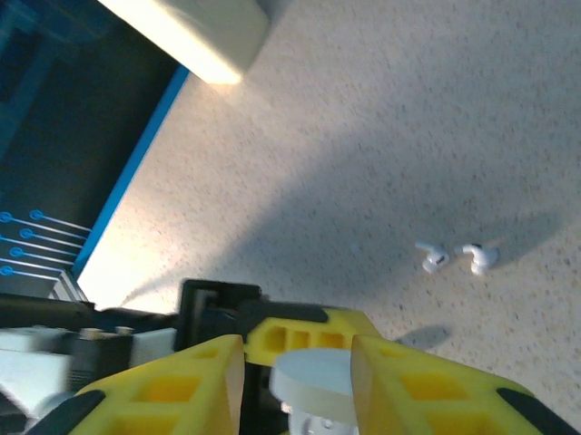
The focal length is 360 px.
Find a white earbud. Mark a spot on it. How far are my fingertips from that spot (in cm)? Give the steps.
Where the fingertips would meet: pixel (297, 352), depth ~ 9.3 cm
White earbud: pixel (485, 258), depth ~ 26.9 cm
Forward = object depth - fingertip depth = 26.9 - 9.3 = 17.6 cm
Right of the fingertips ~ 14.6 cm
Down from the fingertips ~ -0.6 cm
Straight-line distance = sqrt(forward**2 + right**2 + down**2) = sqrt(17.6**2 + 14.6**2 + (-0.6)**2) = 22.9 cm
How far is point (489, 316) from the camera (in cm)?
26.6
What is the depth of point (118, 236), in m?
0.600
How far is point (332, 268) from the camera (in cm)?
35.3
